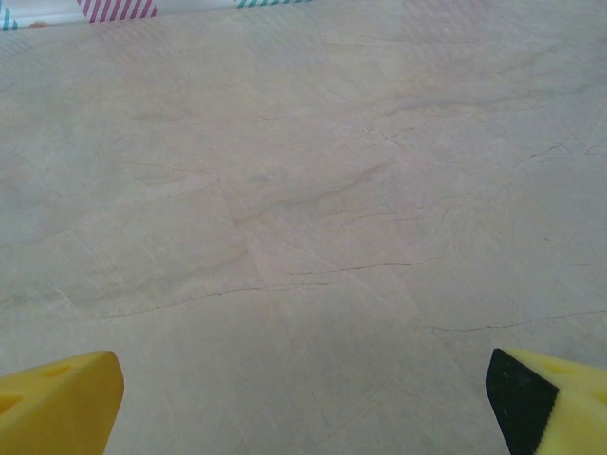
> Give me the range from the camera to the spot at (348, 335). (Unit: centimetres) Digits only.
16
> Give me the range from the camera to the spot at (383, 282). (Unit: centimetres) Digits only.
17
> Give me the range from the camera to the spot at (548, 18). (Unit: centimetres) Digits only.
30
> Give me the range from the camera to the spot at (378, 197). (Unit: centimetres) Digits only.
21
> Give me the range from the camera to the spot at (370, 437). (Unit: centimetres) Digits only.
14
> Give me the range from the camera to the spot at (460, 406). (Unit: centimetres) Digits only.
14
